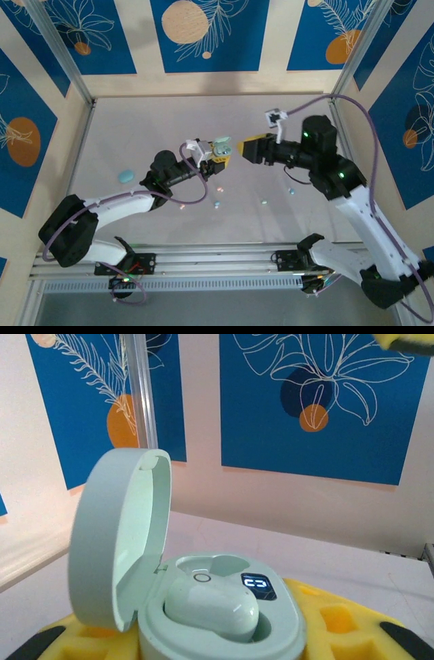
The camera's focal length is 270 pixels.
Operator: Out of the point at <285, 437> and the case at <223, 633>, which one is the farther away?
Robot: the point at <285, 437>
Operator: Out of the point at <20, 498> and the lit display at <259, 585>, which one is the farther away?
Robot: the point at <20, 498>
Operator: Out of the point at <352, 581> and the point at <138, 452>, which one is the farther away?
Robot: the point at <352, 581>
